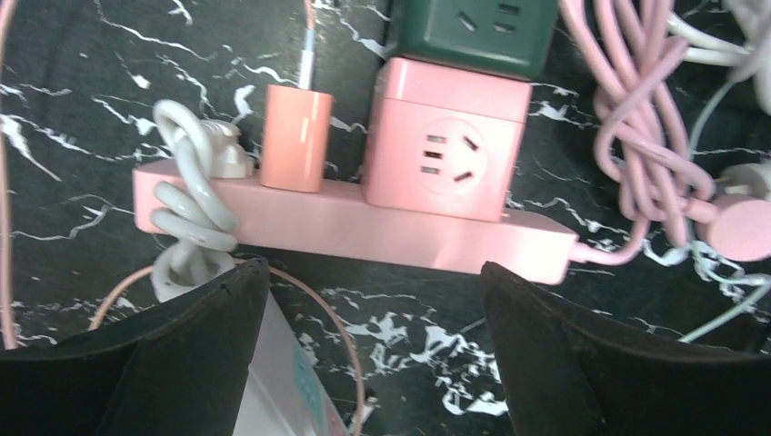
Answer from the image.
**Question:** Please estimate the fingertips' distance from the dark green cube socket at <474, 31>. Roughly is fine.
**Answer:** Around 9cm

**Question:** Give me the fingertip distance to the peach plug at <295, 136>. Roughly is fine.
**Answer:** Around 6cm

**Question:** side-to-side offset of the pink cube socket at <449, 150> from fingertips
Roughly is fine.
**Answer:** Right: 3cm

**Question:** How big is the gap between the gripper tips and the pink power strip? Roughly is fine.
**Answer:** Around 3cm

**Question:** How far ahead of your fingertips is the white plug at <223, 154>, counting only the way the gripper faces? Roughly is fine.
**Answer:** Around 5cm

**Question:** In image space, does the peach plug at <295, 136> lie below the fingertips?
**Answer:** No

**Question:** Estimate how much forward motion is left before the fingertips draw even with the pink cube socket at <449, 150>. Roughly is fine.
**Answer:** Around 4cm

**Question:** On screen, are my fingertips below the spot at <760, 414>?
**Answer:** No

